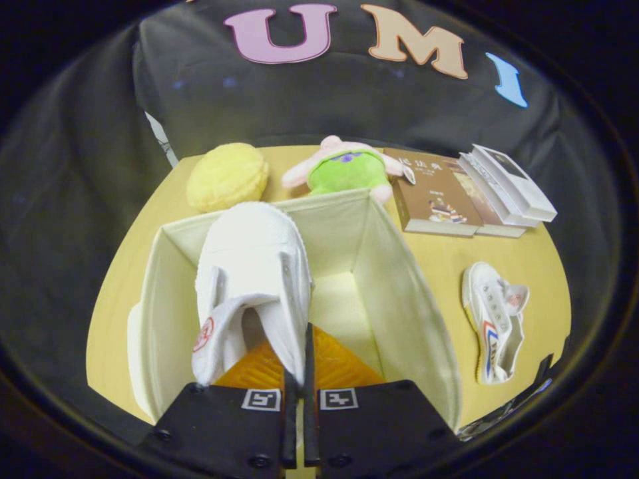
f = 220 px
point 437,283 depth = 32cm
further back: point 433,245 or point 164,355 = point 433,245
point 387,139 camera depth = 67cm
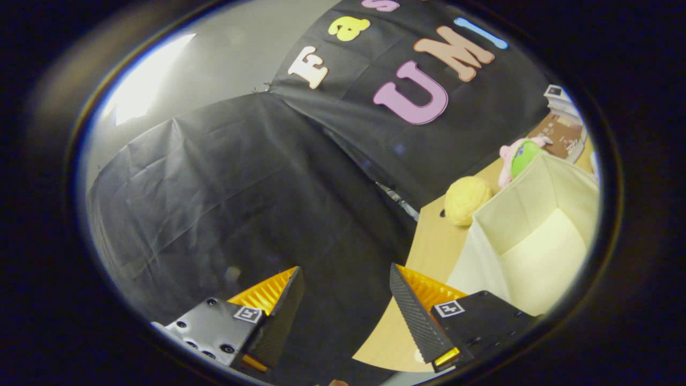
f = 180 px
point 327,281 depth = 60cm
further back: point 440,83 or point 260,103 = point 260,103
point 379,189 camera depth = 98cm
